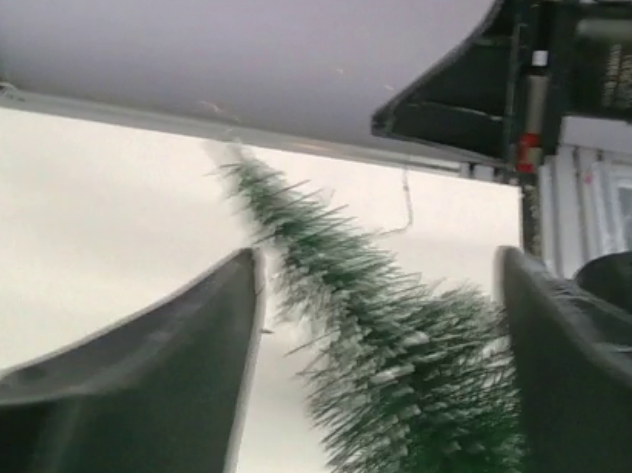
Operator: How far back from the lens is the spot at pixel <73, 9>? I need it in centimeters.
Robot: Approximately 72.6 centimeters.
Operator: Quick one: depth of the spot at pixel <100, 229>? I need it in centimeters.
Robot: Roughly 63.0 centimeters.
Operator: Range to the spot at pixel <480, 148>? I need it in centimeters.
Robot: It's 30.5 centimeters away.
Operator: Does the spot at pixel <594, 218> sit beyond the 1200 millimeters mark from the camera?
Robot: no
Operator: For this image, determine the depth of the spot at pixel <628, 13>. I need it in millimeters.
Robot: Roughly 249 millimeters.
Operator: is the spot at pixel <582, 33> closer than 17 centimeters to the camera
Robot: no
